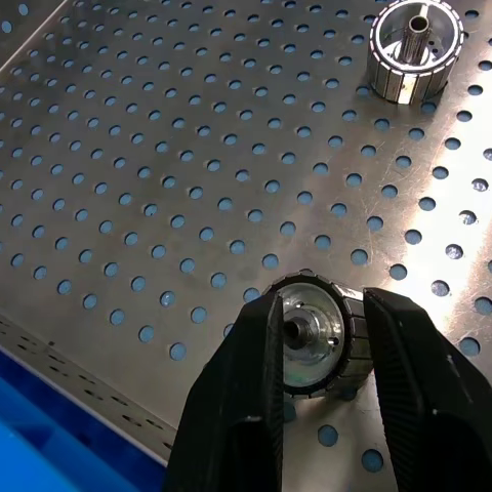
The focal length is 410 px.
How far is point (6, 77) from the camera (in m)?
0.241
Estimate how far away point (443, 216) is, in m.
0.158
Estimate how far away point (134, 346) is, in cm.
16.1
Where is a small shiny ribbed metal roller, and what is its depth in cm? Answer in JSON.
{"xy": [415, 35], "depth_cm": 16.5}
